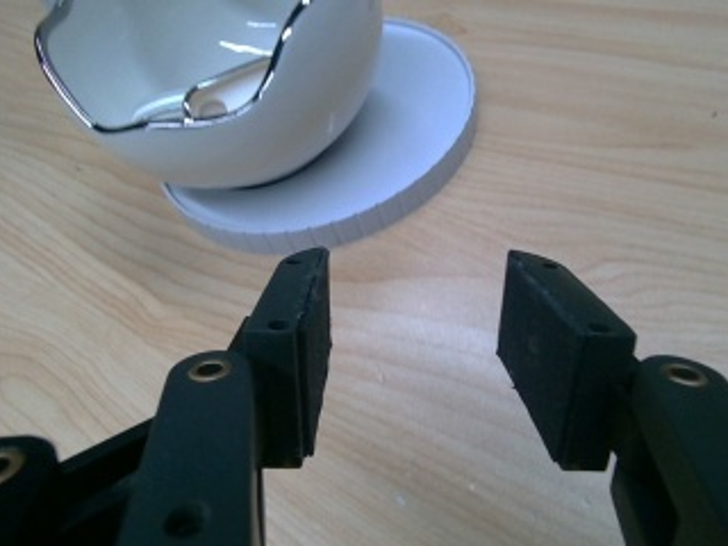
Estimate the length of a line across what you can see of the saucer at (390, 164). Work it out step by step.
True size: about 15.2 cm
Edge pixels: (223, 245), (470, 63)
Size in pixels = sqrt((470 - 223)^2 + (245 - 63)^2) = 307 px
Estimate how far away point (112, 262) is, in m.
0.241
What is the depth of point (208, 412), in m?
0.062
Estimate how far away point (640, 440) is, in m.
0.069
